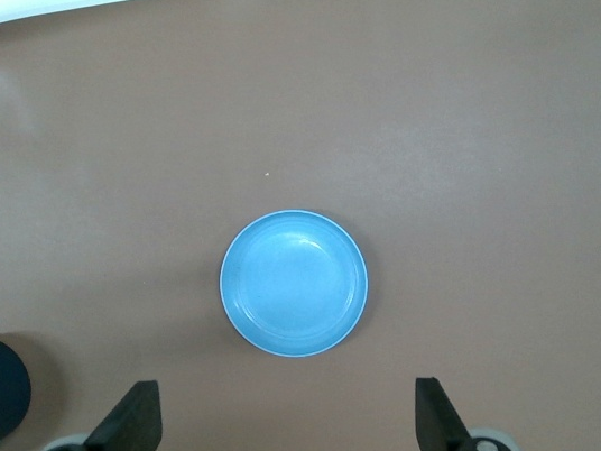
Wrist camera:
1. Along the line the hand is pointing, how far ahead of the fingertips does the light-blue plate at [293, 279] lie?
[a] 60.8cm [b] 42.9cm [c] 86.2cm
b
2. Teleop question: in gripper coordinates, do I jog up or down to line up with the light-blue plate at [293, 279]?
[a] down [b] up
a
